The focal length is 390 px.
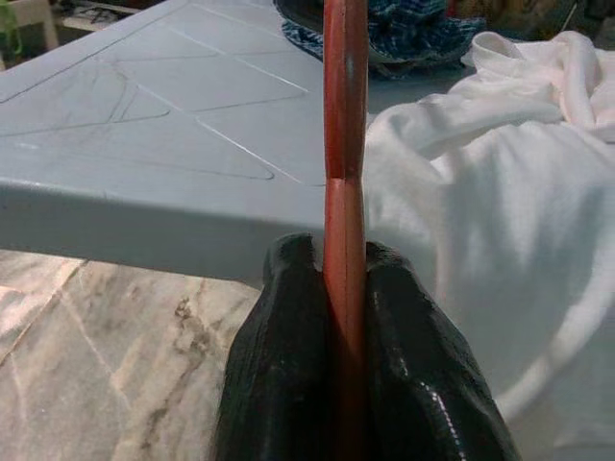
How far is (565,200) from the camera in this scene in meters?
0.176

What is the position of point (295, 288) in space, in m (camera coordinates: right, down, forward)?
(-0.003, 0.010, 0.068)

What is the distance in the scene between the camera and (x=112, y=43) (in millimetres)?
375

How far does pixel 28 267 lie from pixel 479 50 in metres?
1.129

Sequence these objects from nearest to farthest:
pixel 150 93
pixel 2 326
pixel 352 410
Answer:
1. pixel 352 410
2. pixel 150 93
3. pixel 2 326

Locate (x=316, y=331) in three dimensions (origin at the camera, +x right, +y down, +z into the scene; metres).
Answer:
(0.001, 0.016, 0.061)

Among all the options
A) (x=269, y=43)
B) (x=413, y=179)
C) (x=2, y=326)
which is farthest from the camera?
(x=2, y=326)

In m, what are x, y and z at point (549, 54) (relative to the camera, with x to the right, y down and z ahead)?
(0.177, -0.130, 0.288)

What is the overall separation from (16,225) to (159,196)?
2.96 inches

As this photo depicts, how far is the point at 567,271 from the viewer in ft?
0.581

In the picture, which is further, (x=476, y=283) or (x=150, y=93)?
(x=150, y=93)

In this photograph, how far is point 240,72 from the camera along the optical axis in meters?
0.365

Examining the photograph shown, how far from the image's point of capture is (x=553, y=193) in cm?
17.8

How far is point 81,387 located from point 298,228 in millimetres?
828

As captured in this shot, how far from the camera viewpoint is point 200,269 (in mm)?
211

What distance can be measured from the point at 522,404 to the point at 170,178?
0.213 metres

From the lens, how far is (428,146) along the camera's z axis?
190 mm

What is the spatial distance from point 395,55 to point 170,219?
0.915ft

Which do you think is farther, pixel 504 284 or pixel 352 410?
pixel 504 284

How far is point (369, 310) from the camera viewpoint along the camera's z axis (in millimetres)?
67

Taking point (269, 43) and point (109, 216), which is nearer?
point (109, 216)

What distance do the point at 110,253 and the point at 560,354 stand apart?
22.8cm

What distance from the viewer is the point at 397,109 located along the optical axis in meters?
0.204
